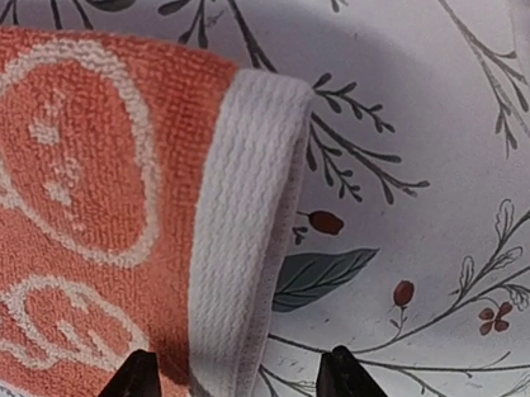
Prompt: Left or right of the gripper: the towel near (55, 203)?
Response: From what I can see, left.

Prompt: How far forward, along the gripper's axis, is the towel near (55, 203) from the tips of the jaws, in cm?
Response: 1.6 cm ahead.

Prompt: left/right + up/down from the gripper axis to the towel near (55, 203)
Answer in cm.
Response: It's 4.2 cm to the left and 3.6 cm up.

